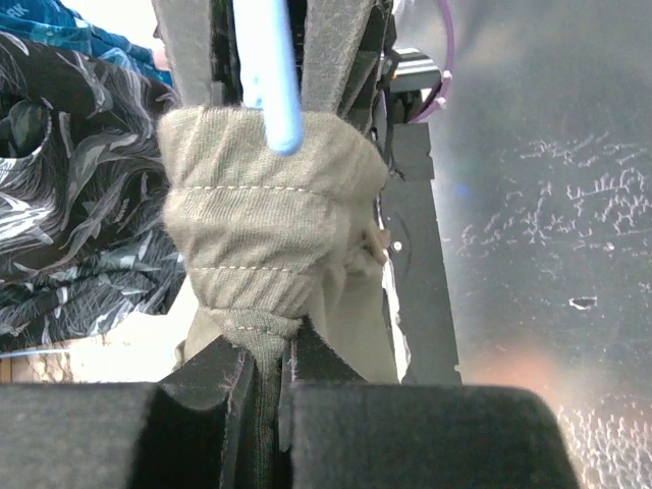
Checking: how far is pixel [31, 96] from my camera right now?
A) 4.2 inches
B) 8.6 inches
B
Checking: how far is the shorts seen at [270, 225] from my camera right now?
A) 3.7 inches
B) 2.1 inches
A
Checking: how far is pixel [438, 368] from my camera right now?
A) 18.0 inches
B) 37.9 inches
A
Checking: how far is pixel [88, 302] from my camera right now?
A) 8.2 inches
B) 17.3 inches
B
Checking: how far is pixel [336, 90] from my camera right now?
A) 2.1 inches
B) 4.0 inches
B
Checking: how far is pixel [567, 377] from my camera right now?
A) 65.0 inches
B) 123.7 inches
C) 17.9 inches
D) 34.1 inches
C
